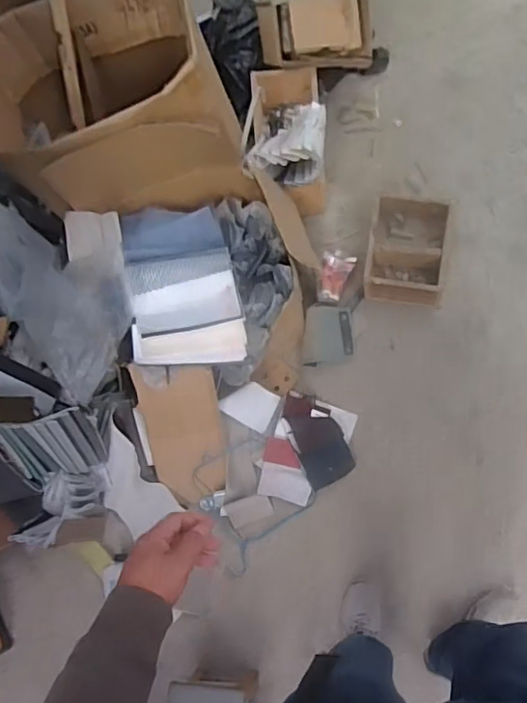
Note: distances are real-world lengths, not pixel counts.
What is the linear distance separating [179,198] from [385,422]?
0.782m

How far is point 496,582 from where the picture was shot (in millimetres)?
1207

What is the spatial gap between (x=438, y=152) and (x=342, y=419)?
2.729 feet

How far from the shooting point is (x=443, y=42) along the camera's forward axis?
174.6 centimetres

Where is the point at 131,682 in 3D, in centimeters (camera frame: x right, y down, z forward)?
(-12.2, 30.4, 45.6)

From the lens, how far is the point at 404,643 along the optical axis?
1.209 metres

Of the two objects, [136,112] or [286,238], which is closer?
[136,112]

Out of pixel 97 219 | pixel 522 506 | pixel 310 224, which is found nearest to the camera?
pixel 522 506

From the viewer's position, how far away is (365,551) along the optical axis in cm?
132.4

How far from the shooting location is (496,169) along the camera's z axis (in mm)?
1632

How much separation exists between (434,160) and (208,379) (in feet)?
3.042

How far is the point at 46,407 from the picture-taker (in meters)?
1.371

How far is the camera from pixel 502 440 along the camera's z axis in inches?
53.17

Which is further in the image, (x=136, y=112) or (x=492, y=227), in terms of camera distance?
(x=492, y=227)

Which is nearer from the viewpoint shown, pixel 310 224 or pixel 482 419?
pixel 482 419

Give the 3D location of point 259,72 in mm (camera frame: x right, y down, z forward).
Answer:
(6, -728, 1699)

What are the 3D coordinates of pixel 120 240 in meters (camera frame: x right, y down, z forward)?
(-0.330, -0.239, 1.428)

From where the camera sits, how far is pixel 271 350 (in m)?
1.529

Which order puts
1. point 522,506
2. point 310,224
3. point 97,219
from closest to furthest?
point 522,506 → point 97,219 → point 310,224

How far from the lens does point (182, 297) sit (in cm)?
134.2

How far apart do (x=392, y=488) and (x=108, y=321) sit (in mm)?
800

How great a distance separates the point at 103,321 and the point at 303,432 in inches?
21.37

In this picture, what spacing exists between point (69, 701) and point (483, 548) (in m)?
1.104
